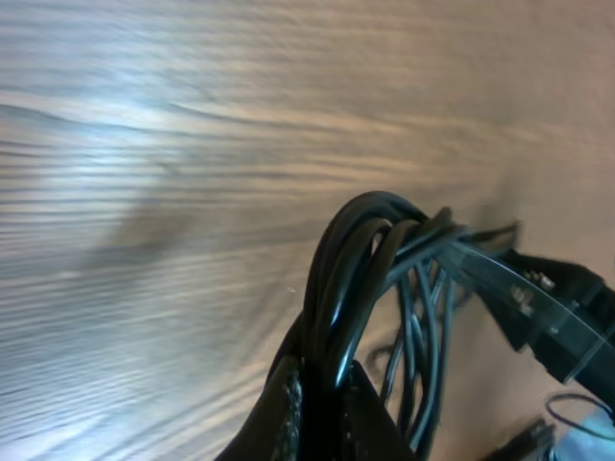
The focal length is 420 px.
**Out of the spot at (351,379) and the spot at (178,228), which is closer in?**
spot at (351,379)

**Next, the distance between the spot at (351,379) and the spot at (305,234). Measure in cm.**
20.1

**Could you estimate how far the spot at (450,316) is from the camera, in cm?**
37.6

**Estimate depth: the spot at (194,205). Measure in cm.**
23.5

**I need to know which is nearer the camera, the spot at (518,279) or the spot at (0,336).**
spot at (0,336)

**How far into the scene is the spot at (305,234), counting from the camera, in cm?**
27.9

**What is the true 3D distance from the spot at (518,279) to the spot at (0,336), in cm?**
29.6

